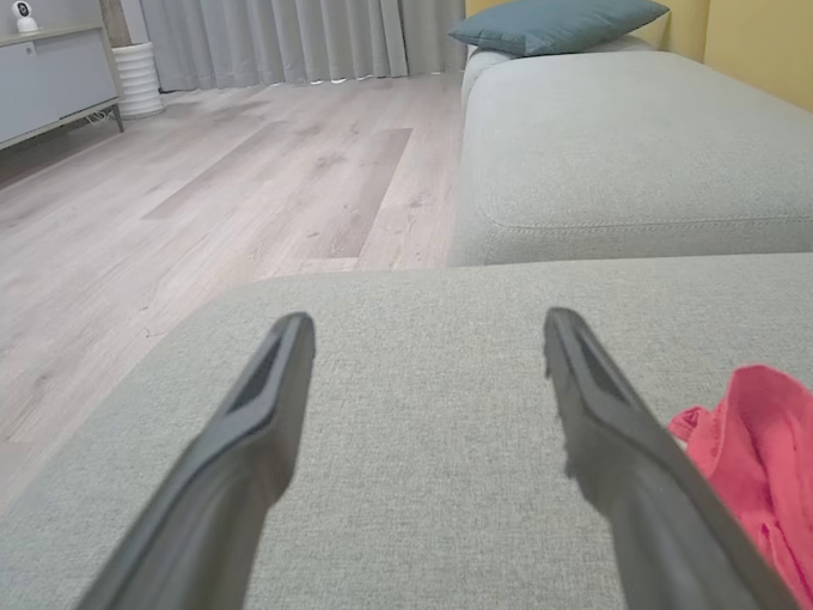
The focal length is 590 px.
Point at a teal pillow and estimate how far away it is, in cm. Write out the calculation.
Position in the image: (555, 23)
Opposite edges: (450, 35), (666, 8)
Span in pixels = sqrt((666 - 450)**2 + (35 - 8)**2) = 218 px
Actual span ~ 64.2 cm
Depth = focal length * actual span / span in pixels = 590 * 64.2 / 218 = 173.8 cm
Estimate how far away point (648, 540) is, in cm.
6.9
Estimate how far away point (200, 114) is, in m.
3.076
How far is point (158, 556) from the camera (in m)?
0.060
